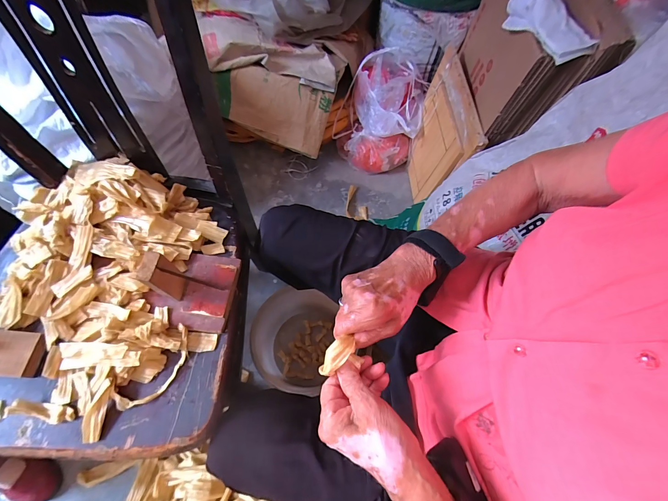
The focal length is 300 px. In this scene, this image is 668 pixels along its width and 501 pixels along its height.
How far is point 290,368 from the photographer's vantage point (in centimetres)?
79.1

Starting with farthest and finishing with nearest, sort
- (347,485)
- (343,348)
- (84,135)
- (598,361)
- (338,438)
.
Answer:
(84,135), (347,485), (343,348), (338,438), (598,361)

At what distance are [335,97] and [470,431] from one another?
97.8 centimetres

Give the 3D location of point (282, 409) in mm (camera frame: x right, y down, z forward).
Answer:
(-75, 232, 435)

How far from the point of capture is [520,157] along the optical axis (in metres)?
0.650

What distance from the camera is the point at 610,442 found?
19.3 centimetres

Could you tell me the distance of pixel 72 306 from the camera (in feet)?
1.398

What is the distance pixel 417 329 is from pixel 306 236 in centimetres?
20.7

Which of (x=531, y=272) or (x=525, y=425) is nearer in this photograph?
(x=525, y=425)

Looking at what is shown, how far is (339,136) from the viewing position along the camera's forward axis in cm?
106.8

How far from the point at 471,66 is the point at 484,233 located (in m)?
0.712

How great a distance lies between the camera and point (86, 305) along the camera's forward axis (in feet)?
1.455

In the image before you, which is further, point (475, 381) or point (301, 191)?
point (301, 191)

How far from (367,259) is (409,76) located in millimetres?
800

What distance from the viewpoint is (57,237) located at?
456mm

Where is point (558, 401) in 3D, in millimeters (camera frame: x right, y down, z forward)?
(170, 114, 225)

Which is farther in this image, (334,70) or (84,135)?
(334,70)

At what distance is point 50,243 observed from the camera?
0.454 metres

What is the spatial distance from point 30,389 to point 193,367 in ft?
0.717

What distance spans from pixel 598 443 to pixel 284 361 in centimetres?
69.4

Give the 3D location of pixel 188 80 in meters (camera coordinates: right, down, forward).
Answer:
(-0.184, -0.214, 0.375)

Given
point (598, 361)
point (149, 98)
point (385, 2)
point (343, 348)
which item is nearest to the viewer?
point (598, 361)

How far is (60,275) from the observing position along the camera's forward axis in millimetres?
450
